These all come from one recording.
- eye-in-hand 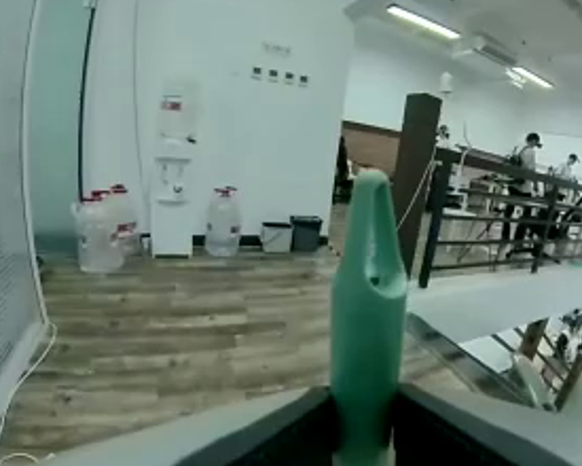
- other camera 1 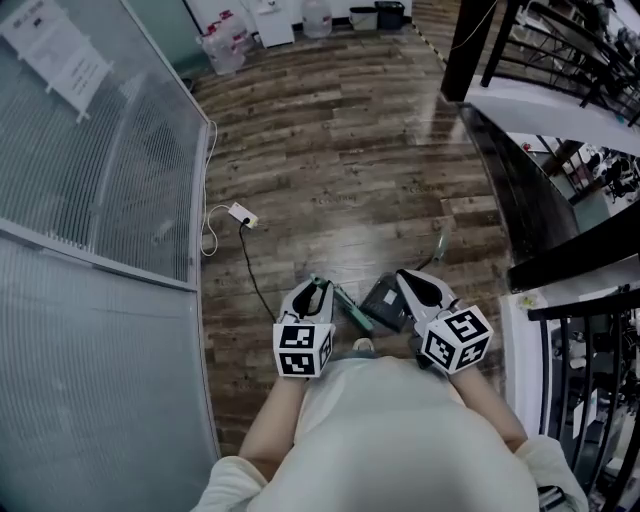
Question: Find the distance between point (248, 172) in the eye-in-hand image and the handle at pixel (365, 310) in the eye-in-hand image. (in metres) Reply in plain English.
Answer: Straight-line distance, point (248, 172) in the eye-in-hand image to the handle at pixel (365, 310) in the eye-in-hand image: 2.7 m.

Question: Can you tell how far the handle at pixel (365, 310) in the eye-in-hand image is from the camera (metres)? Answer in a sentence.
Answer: Relative to the camera, the handle at pixel (365, 310) in the eye-in-hand image sits at a depth of 0.1 m.

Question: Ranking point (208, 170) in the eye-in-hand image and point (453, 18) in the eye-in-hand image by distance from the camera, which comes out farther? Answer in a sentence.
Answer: For point (208, 170) in the eye-in-hand image versus point (453, 18) in the eye-in-hand image, the deeper object is point (453, 18) in the eye-in-hand image.

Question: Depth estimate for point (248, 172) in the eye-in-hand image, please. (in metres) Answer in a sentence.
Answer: Relative to the camera, point (248, 172) in the eye-in-hand image sits at a depth of 2.7 m.

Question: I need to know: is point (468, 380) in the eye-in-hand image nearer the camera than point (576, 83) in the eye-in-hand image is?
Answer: Yes

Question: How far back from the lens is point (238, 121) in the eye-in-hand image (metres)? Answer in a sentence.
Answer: Along the camera's viewing axis, point (238, 121) in the eye-in-hand image is 2.5 m out.

